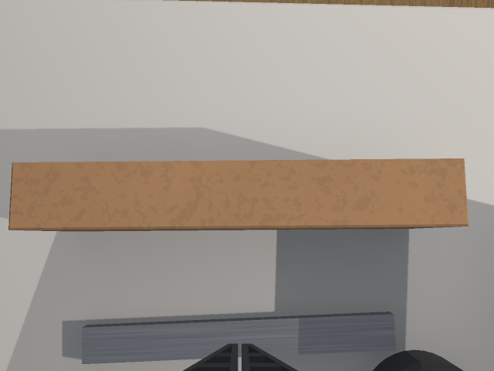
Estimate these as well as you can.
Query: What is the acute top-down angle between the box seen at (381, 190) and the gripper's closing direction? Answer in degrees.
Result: 0
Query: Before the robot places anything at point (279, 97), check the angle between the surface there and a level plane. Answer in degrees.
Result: 0
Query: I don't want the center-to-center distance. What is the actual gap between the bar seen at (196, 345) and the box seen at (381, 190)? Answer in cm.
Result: 3.9
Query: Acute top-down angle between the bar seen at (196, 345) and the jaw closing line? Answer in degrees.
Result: 2
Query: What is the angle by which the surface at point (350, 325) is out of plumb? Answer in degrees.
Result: 90
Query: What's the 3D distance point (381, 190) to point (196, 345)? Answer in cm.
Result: 11.0
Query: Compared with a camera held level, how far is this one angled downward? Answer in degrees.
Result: 84
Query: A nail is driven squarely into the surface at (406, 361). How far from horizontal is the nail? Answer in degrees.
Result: 0
